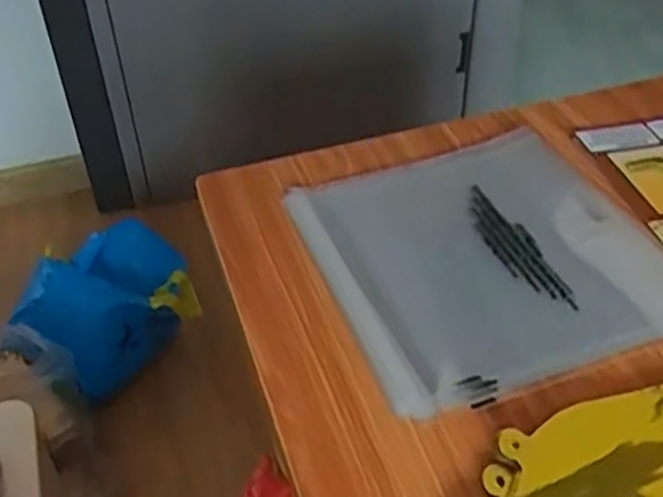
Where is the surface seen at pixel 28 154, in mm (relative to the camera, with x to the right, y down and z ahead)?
(-632, -195, 1598)

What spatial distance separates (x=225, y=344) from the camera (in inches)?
51.28

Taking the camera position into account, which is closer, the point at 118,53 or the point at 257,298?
the point at 257,298

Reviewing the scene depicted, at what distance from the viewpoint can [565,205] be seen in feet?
1.708

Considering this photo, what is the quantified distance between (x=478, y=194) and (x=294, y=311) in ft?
0.525

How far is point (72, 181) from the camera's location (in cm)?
168.6

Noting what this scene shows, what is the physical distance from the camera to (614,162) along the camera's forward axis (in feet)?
1.831

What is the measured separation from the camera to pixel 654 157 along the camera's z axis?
1.860 ft

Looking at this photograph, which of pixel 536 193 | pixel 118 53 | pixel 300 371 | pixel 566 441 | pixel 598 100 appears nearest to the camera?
pixel 566 441

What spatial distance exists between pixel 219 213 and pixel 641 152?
12.09 inches

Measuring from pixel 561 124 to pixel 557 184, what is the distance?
0.239 ft

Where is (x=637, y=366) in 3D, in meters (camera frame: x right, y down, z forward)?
(0.169, 0.065, 0.436)

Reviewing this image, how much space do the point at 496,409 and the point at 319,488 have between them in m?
0.104

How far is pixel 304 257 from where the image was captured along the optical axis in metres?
0.511

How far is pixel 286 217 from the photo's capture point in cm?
53.0

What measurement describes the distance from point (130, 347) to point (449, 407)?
102.9 centimetres

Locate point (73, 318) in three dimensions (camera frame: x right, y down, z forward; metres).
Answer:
(-0.447, 0.121, 1.331)

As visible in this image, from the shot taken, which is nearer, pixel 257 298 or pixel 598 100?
pixel 257 298

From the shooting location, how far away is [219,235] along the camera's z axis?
20.24 inches

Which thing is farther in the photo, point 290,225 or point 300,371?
point 290,225

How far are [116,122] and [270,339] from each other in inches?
47.50

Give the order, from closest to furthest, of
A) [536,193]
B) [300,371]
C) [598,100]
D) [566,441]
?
[566,441] < [300,371] < [536,193] < [598,100]

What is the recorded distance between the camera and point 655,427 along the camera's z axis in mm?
393
